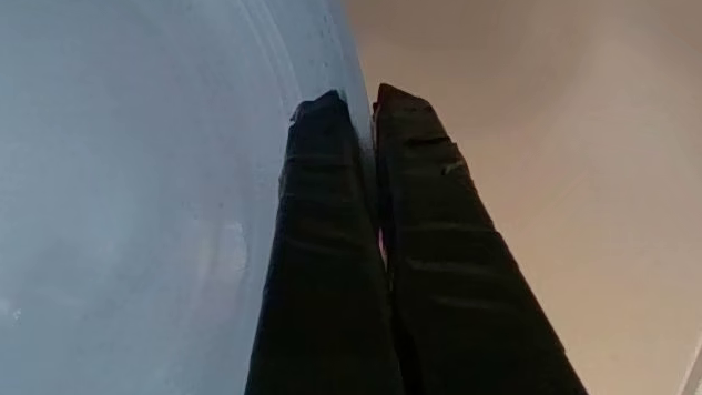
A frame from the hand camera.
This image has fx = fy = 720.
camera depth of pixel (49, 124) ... 7 inches
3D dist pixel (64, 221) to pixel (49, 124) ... 1 inch
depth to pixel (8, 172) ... 7 inches
